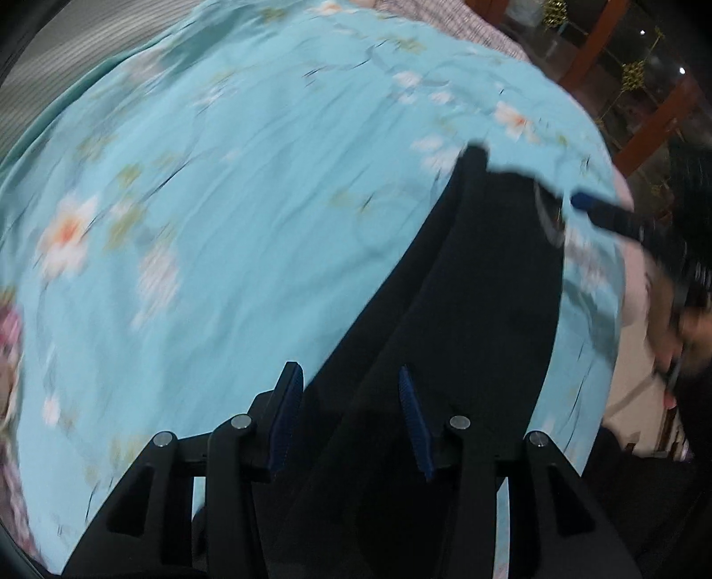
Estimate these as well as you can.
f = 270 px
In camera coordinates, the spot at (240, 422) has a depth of 7.4cm.
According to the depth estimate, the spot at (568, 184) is 23.0cm from the camera.
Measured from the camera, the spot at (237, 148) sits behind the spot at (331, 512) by 7.8cm.
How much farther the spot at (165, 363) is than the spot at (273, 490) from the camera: 3.2cm.
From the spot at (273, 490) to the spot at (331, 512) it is 3.7cm.
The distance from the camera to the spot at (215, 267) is 18.0cm.
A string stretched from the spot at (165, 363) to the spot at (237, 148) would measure 18.6cm.
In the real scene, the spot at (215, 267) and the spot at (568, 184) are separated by 38.0cm, point to point.
